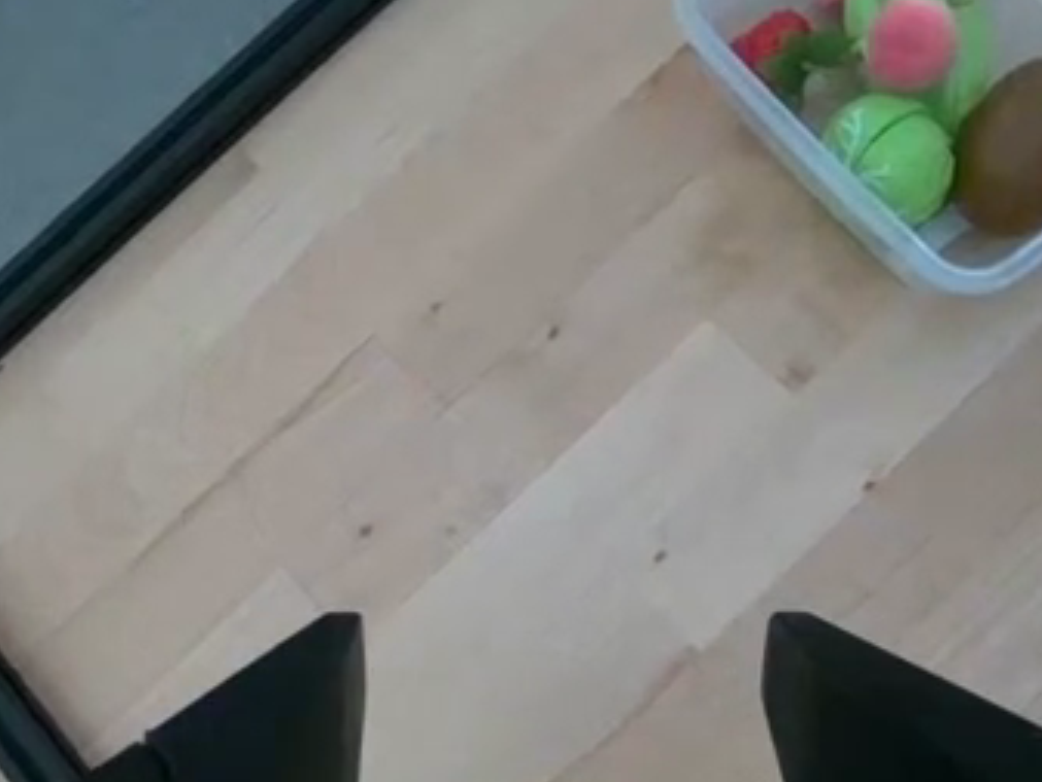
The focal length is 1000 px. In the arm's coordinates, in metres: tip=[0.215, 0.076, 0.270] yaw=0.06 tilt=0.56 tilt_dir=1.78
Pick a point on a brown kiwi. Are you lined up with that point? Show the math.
Brown kiwi: at (1034, 143)
Going straight down, the gripper lands at: (582, 694)
Error right in the picture ≈ 0.166 m
Error up in the picture ≈ 0.189 m
Picture right, in the arm's axes = (cos(yaw), sin(yaw)) = (cos(0.06), sin(0.06)) = (0.998, 0.060)
Picture up, in the arm's axes = (-sin(yaw), cos(yaw)) = (-0.060, 0.998)
Move = error right · picture right + error up · picture up = 0.166 · (0.998, 0.060) + 0.189 · (-0.060, 0.998) = (0.154, 0.199) m
Target = tip + move = (0.215, 0.076) + (0.154, 0.199) = (0.369, 0.275) m
Length of the move = √(0.154² + 0.199²) = 0.252 m
Lined up (within 0.02 m)? 0.252 ≥ 0.02, so no
